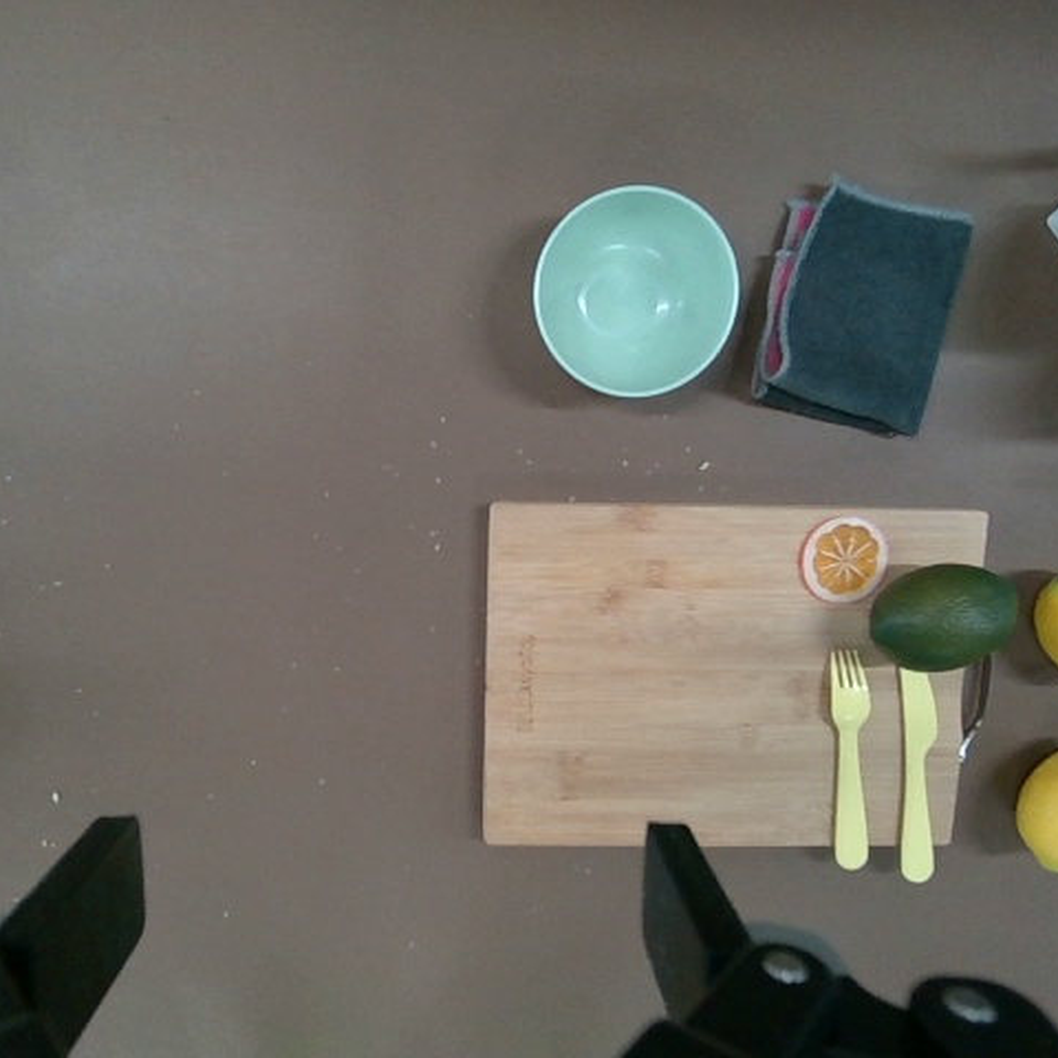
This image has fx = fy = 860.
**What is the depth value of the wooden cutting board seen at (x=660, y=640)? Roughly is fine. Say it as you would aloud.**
fifty-seven centimetres

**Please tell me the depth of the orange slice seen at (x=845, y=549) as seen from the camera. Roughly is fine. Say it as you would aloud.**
fifty-five centimetres

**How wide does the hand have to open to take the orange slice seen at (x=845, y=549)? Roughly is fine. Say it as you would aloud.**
six centimetres

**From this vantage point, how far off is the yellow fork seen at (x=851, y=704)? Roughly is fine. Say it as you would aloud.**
fifty-six centimetres

